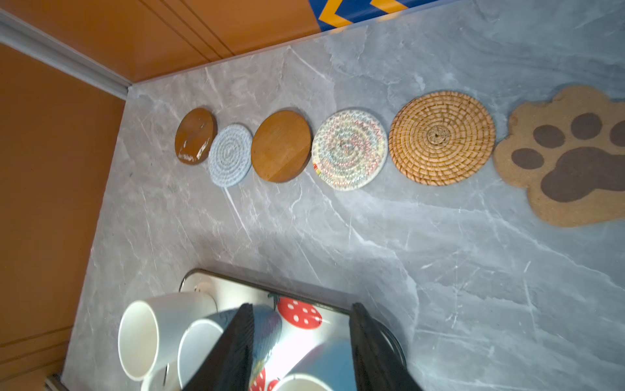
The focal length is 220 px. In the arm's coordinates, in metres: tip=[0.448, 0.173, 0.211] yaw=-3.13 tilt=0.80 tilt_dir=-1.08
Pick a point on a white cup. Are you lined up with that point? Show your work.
White cup: at (157, 319)
Where the gripper would land if lowered straight down: (372, 267)
Error right in the image ≈ -0.238 m
Error up in the image ≈ -0.054 m
Image right, in the arm's axes = (cos(yaw), sin(yaw)) = (cos(-3.13), sin(-3.13)) = (-1.000, -0.012)
Image up, in the arm's axes = (-sin(yaw), cos(yaw)) = (0.012, -1.000)
Move = error right × image right + error up × image up = -0.238 × (-1.000, -0.012) + (-0.054) × (0.012, -1.000) = (0.237, 0.057) m
Target = tip + move = (0.448, 0.173) + (0.237, 0.057) = (0.685, 0.230) m
Distance to move = √(0.237² + 0.057²) = 0.244 m
Lined up (within 0.02 m)? 0.244 ≥ 0.02, so no
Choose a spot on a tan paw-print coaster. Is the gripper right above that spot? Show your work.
Tan paw-print coaster: at (561, 153)
Where the gripper would land if lowered straight down: (372, 267)
Error right in the image ≈ 0.182 m
Error up in the image ≈ 0.103 m
Image right, in the arm's axes = (cos(yaw), sin(yaw)) = (cos(-3.13), sin(-3.13)) = (-1.000, -0.012)
Image up, in the arm's axes = (-sin(yaw), cos(yaw)) = (0.012, -1.000)
Move = error right × image right + error up × image up = 0.182 × (-1.000, -0.012) + 0.103 × (0.012, -1.000) = (-0.181, -0.105) m
Target = tip + move = (0.448, 0.173) + (-0.181, -0.105) = (0.267, 0.068) m
Distance to move = √((-0.181)² + (-0.105)²) = 0.209 m
Lined up (within 0.02 m)? 0.209 ≥ 0.02, so no
